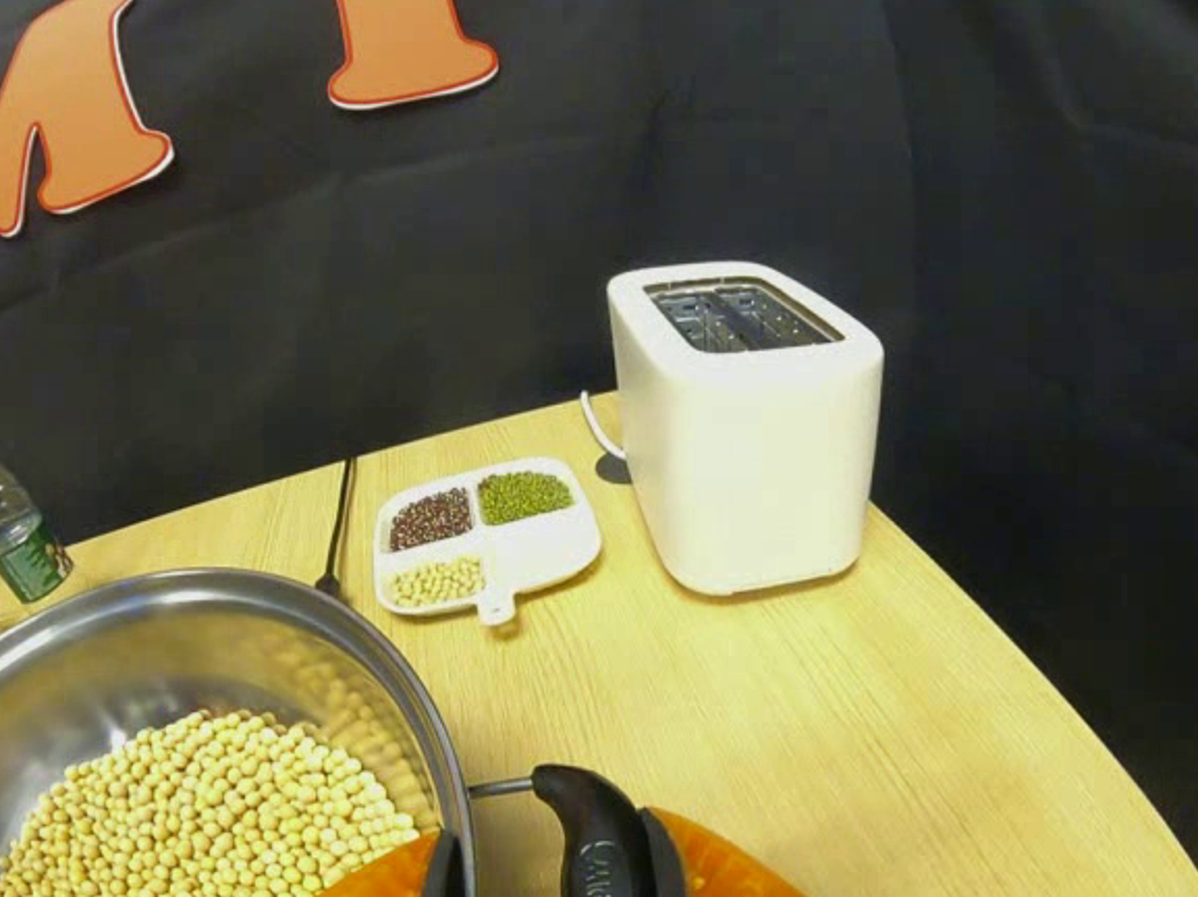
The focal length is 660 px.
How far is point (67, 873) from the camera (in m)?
0.188
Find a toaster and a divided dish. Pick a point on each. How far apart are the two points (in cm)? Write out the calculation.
Toaster: at (746, 418), depth ≈ 27.6 cm
Divided dish: at (482, 534), depth ≈ 45.5 cm
Difference across the image ≈ 14.0 cm
Depth difference = 45.5 - 27.6 = 17.9 cm
Total distance = √(difference across the image² + depth difference²) = √(14.0² + 17.9²) = 22.7 cm
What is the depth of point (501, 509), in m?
0.473
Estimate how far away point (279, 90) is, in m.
0.434
